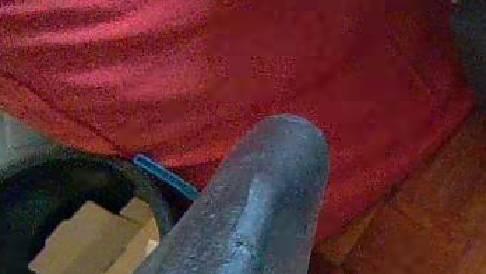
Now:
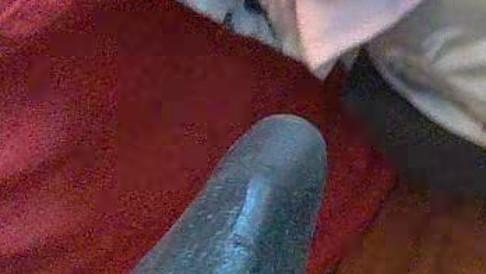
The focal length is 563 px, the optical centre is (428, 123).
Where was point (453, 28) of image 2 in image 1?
out of view
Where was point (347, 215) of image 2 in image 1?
[422, 134]
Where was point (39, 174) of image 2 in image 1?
[188, 32]
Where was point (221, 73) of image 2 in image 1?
out of view
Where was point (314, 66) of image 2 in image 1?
out of view
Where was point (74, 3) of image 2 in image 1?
out of view
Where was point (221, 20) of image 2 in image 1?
out of view
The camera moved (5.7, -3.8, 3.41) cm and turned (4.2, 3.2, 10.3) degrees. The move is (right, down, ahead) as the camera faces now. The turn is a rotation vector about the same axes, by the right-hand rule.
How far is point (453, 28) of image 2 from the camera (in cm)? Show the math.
Match in image 1: out of view, so can't triangulate
Depth ≈ 33.6 cm
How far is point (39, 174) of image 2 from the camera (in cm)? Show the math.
Match in image 1: (188, 32)
Lens distortion: small
Without the rotation = (188, 32) rotated by (-4.2, -3.2, -10.3) degrees = (143, 120)
Parallax in x = 143 - 39 = 104 px
Pixels from centre = 143 - 428 = -285 px
Depth = (focal length × move right - pixels from centre × move ahead) / parallax = (563 × 5.7 - (-285) × 3.41) / 104 = (3209.1 - (-971.85)) / 104 = 4180.95 / 104 = 40.2 cm
